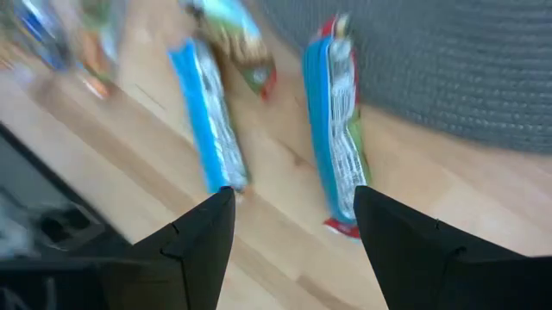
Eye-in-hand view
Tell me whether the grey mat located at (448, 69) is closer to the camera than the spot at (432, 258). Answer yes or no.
No.
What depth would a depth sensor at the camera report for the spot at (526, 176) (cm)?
About 15 cm.
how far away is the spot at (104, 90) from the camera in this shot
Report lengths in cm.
About 25 cm.
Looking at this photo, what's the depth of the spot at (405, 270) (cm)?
About 7 cm.
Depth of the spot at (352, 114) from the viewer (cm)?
About 16 cm.
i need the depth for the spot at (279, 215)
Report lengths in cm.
About 22 cm.
